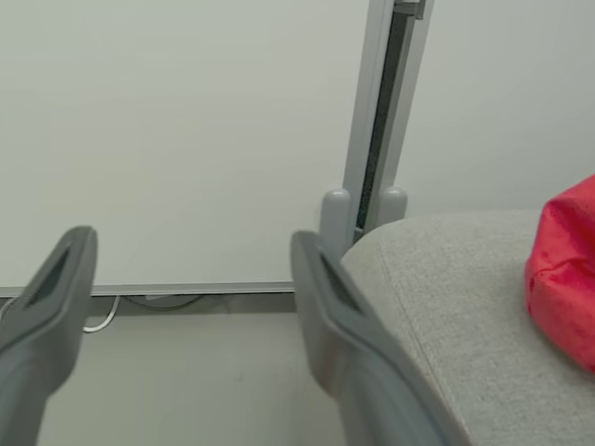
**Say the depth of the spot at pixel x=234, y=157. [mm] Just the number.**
662

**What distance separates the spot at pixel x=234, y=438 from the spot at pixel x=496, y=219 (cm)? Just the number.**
41.0

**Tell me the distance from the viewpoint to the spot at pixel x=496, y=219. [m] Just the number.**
0.450

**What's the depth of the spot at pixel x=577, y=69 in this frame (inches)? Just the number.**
27.1

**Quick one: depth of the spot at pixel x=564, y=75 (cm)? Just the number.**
68.9

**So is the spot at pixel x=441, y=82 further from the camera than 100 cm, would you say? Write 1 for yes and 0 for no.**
0

